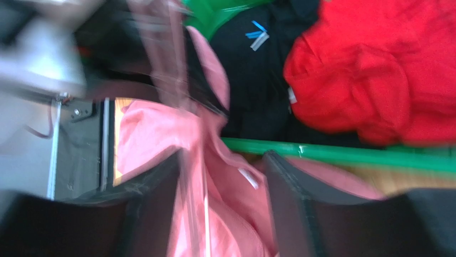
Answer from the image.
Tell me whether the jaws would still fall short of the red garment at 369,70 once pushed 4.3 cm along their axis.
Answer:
yes
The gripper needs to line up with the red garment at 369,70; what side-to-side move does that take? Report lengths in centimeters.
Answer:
right 14.0 cm
